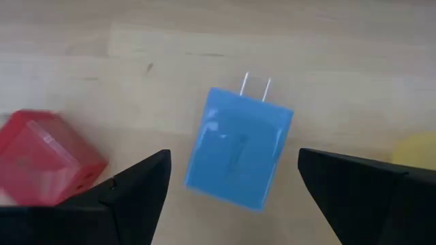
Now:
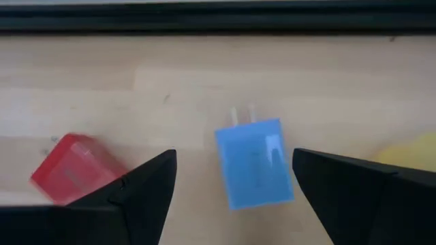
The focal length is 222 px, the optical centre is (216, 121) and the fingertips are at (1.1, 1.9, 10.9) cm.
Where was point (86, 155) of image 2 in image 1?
[43, 138]
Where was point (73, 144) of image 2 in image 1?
[29, 123]
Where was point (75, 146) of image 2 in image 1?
[30, 126]
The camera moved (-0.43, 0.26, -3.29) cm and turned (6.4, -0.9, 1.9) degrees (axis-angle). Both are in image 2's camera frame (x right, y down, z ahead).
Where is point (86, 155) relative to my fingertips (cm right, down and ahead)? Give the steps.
Same point in image 1: (43, 138)
Lens distortion: small
Without the rotation = (43, 138) rotated by (-6.4, 0.9, -1.9) degrees = (47, 169)
Parallax in x = 47 - 86 = -39 px
Pixels from centre = 47 - 216 = -169 px
Depth = (focal length × move right - pixels from centre × move ahead) / parallax = (222 × (-0.43) - (-169) × (-3.29)) / (-39) = (-95.46 - 556.01) / (-39) = -651.47 / (-39) = 16.7 cm
Right of the camera = (x - centre x) × depth / focal length = (86 - 216) × 16.7 / 222 = -9.8 cm
Down from the camera = (y - centre y) × depth / focal length = (155 - 121) × 16.7 / 222 = 2.6 cm
Offset = (right, down, depth) - fingertips = (-9.8, 2.6, 16.7) - (1.1, 1.9, 10.9) = (-10.9, 0.7, 5.8) cm
Between the fingers? no
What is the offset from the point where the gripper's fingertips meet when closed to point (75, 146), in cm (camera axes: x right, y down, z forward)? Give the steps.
Same point in image 1: (30, 126)
Lens distortion: small
Without the rotation = (30, 126) rotated by (-6.4, 0.9, -1.9) degrees = (35, 157)
Parallax in x = 35 - 75 = -40 px
Pixels from centre = 35 - 216 = -181 px
Depth = (focal length × move right - pixels from centre × move ahead) / parallax = (222 × (-0.43) - (-181) × (-3.29)) / (-40) = (-95.46 - 595.49) / (-40) = -690.95 / (-40) = 17.3 cm
Right of the camera ≈ -11.2 cm
Down from the camera ≈ 2.0 cm
Offset = (right, down, depth) - fingertips = (-11.2, 2.0, 17.3) - (1.1, 1.9, 10.9) = (-12.3, 0.1, 6.4) cm
Between the fingers? no
